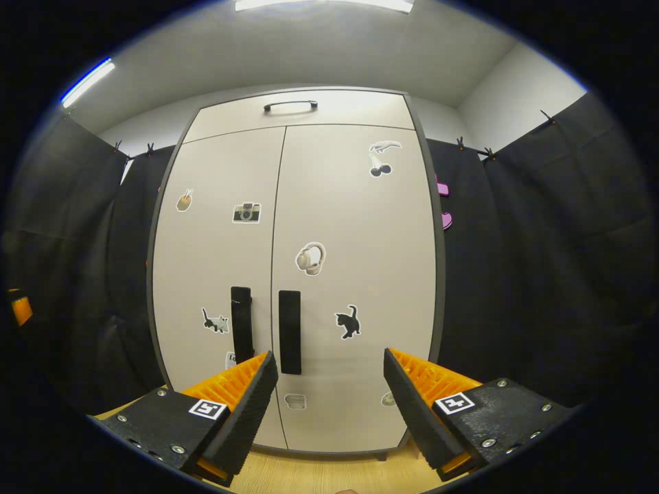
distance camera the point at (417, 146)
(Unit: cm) 38.3 cm
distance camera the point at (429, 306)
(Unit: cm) 32.0 cm
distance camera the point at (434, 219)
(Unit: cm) 34.8 cm
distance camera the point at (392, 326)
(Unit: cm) 31.7 cm
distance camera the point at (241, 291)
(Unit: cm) 30.5 cm
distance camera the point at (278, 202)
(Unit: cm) 36.8 cm
